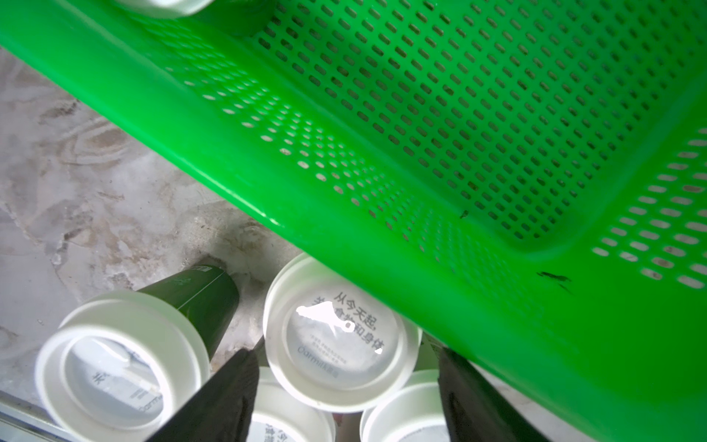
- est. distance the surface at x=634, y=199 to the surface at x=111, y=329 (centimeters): 28.4
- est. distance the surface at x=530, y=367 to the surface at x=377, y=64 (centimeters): 15.3
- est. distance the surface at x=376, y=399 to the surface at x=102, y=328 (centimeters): 12.2
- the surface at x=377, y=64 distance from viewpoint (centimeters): 14.7
